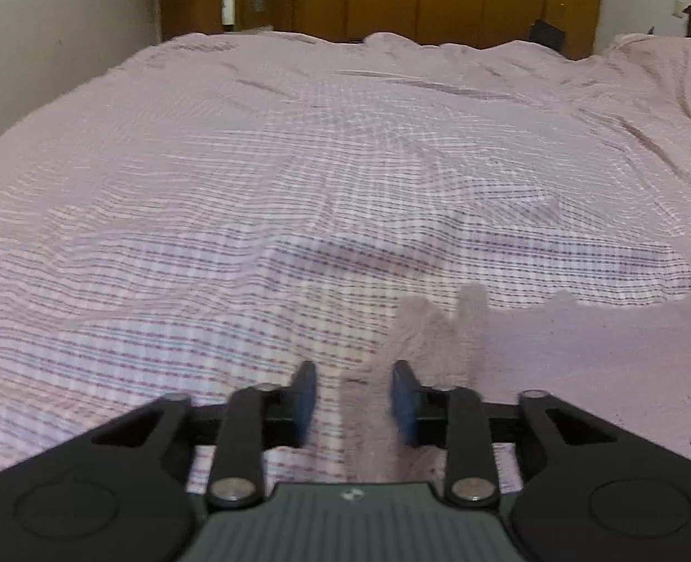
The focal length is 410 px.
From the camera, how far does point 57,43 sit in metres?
1.532

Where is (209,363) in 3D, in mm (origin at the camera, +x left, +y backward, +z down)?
(67, -191, 40)

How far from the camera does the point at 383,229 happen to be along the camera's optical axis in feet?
0.878

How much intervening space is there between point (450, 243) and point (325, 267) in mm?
88

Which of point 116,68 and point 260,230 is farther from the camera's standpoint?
point 116,68

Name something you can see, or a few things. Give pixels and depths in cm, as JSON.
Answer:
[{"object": "bed", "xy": [291, 162], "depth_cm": 36.9}, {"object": "fuzzy pale pink garment", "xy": [596, 372], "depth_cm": 18.0}]

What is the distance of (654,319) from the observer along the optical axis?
0.670 ft

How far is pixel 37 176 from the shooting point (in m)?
0.343

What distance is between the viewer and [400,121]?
48.9 cm

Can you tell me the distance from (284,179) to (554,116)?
1.773 ft

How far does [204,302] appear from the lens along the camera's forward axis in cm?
21.6

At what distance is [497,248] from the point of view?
0.273m

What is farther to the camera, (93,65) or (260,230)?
(93,65)

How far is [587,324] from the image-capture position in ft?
0.665

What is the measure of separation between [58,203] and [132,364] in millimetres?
217

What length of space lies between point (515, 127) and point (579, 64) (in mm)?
876

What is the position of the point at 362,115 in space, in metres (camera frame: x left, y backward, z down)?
(-0.021, -0.499, -0.212)

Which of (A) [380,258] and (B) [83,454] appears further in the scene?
(A) [380,258]
